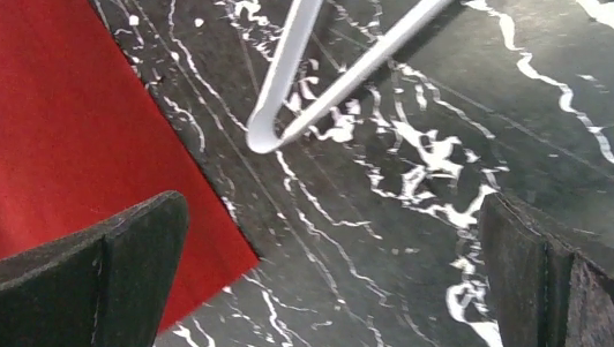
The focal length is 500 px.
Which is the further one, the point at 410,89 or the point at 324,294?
the point at 324,294

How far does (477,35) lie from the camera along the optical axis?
0.215m

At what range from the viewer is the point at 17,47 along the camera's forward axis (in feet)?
0.835

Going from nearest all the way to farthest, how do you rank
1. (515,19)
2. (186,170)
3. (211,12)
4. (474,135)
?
1. (515,19)
2. (474,135)
3. (211,12)
4. (186,170)

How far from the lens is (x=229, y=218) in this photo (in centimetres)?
30.6

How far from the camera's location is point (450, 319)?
0.845 feet

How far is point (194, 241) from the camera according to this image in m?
0.279

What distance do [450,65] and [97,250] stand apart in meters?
0.173

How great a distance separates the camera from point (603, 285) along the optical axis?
7.7 cm

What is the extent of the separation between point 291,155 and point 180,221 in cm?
12.8

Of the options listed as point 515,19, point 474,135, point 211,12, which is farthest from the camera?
point 211,12

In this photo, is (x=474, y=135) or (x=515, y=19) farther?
(x=474, y=135)

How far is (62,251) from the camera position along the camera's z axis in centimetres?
10.3

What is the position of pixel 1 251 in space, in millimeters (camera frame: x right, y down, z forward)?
(-118, 30, 209)

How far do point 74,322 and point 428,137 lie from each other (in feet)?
0.588

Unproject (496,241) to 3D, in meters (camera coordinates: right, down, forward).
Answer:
(0.051, 0.018, 0.131)

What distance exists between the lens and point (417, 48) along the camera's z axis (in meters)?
0.230

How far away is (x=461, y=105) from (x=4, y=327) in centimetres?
19.6

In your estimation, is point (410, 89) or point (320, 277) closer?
point (410, 89)

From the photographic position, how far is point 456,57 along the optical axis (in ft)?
0.727

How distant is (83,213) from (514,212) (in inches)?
7.55

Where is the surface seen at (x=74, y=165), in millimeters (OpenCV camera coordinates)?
(-107, -4, 245)
